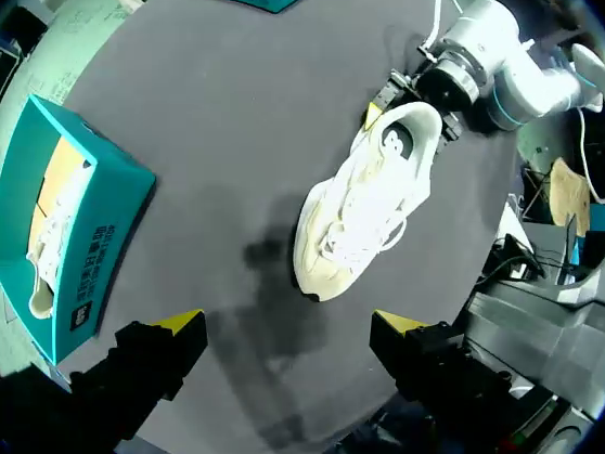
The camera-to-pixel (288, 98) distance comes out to 30 cm.
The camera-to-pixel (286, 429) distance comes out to 35 cm.
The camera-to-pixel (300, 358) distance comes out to 34 cm.
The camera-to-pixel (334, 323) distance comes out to 34 cm.
